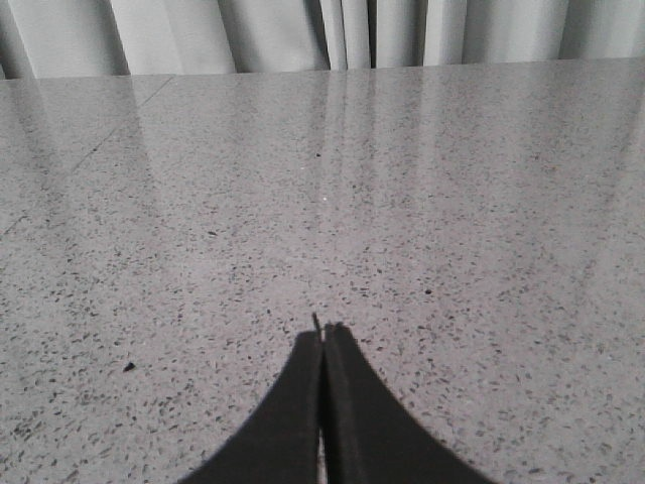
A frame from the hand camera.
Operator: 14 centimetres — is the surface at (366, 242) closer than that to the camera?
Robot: No.
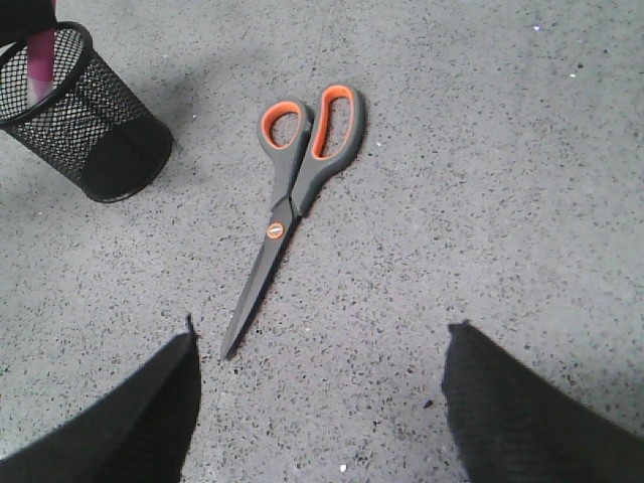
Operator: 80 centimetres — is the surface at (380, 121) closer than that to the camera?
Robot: Yes.
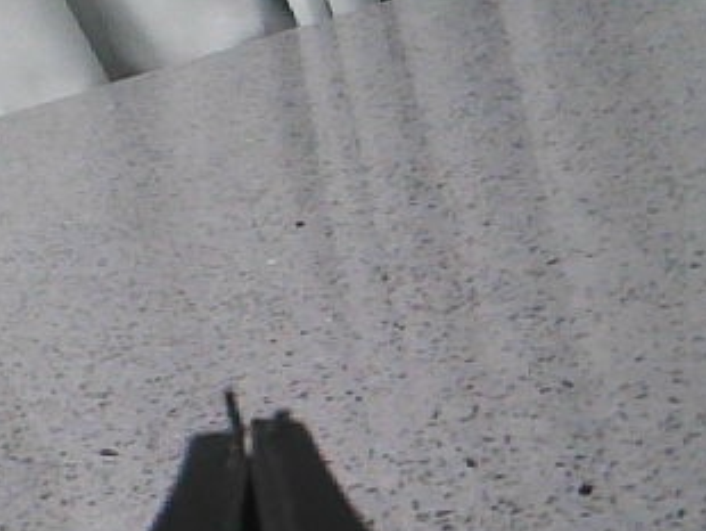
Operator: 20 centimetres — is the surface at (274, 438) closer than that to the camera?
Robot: Yes.
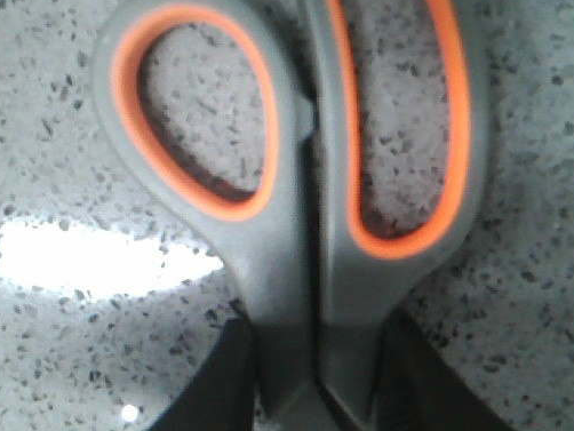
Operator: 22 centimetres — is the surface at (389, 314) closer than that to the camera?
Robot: Yes.
